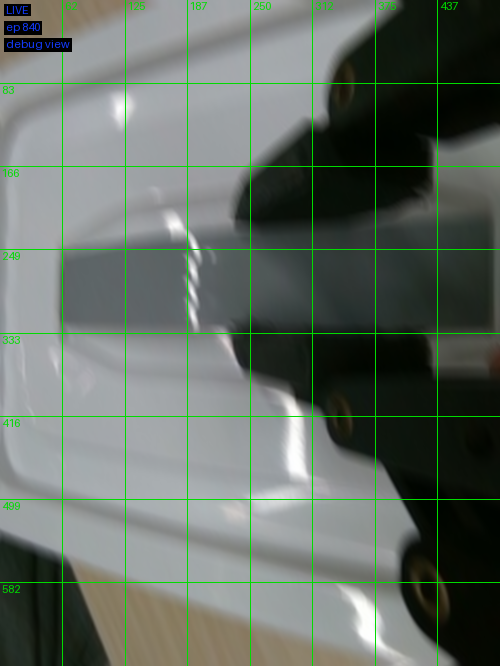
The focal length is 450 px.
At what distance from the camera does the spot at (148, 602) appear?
30.0 centimetres

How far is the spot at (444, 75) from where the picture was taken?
5.2 centimetres

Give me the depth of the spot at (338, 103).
7.0 centimetres

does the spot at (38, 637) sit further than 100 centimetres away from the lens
yes

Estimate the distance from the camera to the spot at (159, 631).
29.6 centimetres

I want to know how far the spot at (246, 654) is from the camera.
26.9 centimetres

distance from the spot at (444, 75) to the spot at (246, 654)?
30.8 centimetres

